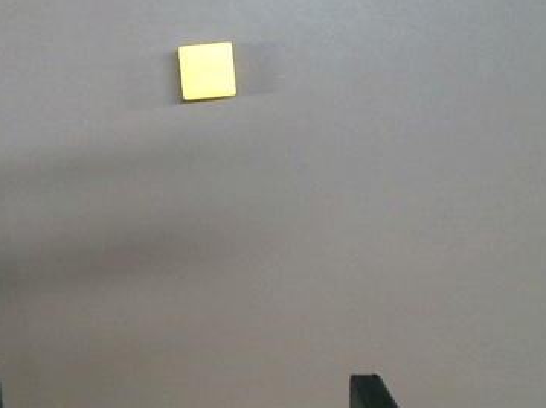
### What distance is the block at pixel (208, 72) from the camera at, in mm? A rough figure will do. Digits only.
564

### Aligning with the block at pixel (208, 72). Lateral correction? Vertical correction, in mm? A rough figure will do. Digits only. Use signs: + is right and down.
(+7, -107)

